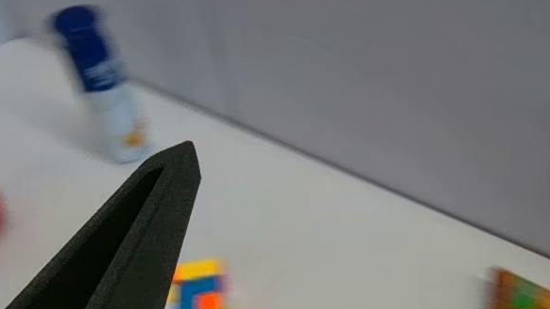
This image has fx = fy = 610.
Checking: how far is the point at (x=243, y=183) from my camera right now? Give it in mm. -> 742 mm
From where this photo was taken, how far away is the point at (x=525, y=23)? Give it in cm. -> 45.3 cm
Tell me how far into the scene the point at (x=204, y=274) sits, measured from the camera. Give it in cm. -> 60.0 cm
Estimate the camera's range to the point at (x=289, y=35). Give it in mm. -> 628 mm
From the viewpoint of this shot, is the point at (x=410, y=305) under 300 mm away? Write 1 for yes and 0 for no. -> 0
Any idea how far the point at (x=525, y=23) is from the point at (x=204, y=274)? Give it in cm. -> 36.9 cm
